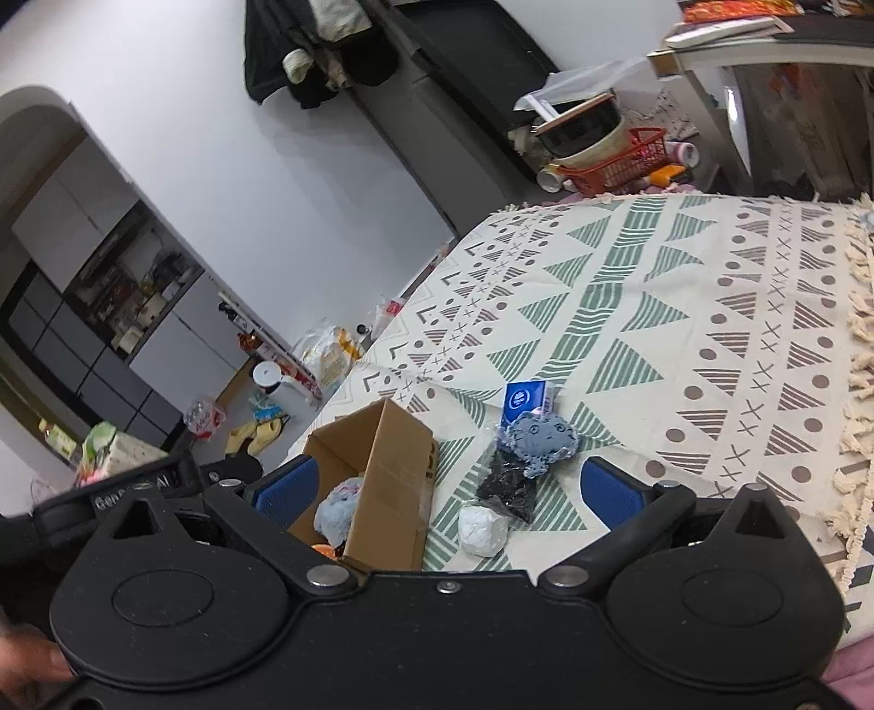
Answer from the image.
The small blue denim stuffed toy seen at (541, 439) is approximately two inches in width.
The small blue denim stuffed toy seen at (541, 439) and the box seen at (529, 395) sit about two inches from each other.
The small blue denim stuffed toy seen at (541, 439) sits fourteen inches from the camera.
